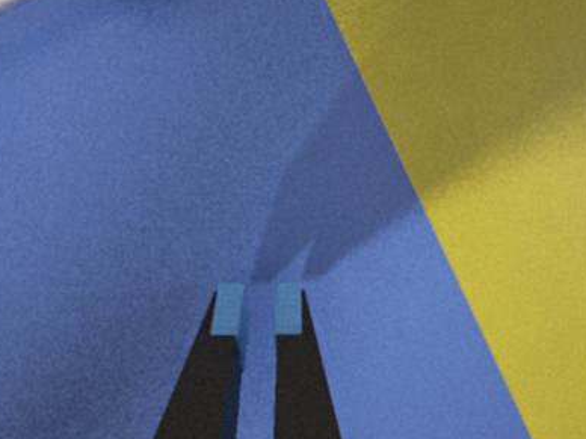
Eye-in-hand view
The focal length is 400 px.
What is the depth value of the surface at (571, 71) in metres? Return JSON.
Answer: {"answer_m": 0.128}
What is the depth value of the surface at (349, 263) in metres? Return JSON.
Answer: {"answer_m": 0.125}
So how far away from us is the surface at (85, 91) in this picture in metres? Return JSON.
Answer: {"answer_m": 0.121}
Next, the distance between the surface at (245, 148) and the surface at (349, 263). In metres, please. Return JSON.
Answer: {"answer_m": 0.048}
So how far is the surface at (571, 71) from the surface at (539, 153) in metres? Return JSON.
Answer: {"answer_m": 0.028}
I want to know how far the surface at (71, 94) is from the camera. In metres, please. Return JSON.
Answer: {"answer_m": 0.121}
